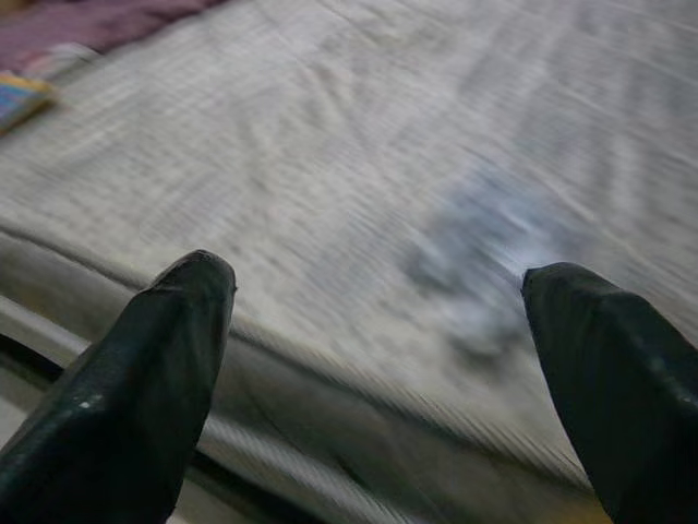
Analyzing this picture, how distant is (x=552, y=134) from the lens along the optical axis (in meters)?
0.357

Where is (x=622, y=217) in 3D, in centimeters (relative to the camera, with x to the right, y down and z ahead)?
(17.2, -2.6, 27.9)

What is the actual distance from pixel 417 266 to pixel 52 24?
856 millimetres

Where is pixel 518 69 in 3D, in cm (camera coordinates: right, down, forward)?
(17.5, -19.5, 45.6)

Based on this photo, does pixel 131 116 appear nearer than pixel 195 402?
No

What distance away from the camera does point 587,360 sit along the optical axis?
76 mm

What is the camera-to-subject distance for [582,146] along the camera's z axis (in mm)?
341

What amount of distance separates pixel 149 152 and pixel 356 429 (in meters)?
0.341

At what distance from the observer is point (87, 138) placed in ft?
1.558

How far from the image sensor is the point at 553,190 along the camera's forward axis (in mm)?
305

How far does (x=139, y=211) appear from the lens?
1.172ft

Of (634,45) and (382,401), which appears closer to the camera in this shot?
(382,401)

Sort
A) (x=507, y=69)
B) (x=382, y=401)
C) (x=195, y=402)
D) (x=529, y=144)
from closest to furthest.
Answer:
(x=195, y=402), (x=382, y=401), (x=529, y=144), (x=507, y=69)

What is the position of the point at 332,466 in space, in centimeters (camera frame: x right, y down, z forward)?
(-0.9, 11.4, 24.4)

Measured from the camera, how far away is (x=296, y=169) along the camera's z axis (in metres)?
0.368

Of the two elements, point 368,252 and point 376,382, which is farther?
point 368,252

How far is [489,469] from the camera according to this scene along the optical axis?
0.195m

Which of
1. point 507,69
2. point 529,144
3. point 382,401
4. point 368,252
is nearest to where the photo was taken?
point 382,401

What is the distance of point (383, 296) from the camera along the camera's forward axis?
10.16 inches

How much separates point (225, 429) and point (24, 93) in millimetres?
505

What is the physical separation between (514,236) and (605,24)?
0.406 m

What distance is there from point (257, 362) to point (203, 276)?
17.4 centimetres

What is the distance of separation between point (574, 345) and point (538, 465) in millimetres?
133
